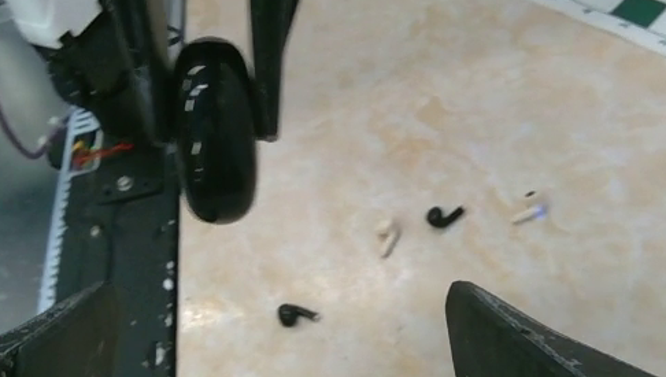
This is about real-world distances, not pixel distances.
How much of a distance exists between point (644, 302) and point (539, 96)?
0.20 metres

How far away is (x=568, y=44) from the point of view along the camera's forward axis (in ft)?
1.82

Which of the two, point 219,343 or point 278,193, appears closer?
point 219,343

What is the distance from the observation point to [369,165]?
0.53 meters

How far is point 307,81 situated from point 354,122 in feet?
0.26

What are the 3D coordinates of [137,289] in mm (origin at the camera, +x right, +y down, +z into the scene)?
(-169, 88, 501)

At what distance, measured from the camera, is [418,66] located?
58.0 cm

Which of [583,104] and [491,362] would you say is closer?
[491,362]

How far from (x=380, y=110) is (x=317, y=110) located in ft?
0.20

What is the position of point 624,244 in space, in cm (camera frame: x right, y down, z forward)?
(21.1, 4.1, 43.9)

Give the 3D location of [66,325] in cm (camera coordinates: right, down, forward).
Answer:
(-5.1, 2.6, 10.8)

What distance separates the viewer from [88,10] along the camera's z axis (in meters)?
0.48

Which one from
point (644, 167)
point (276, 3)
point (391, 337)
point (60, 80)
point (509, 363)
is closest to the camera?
point (509, 363)

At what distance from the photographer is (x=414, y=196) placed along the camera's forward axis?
1.639ft

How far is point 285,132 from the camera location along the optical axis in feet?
1.87

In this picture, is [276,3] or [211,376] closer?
[276,3]

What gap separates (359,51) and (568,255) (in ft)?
0.95

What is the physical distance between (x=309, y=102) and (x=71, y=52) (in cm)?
22.0

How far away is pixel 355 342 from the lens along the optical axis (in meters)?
0.44

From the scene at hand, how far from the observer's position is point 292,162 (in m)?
0.55

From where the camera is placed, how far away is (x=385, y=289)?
0.46 m

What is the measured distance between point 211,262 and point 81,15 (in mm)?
230

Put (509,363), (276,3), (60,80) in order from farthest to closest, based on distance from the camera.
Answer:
(60,80), (276,3), (509,363)
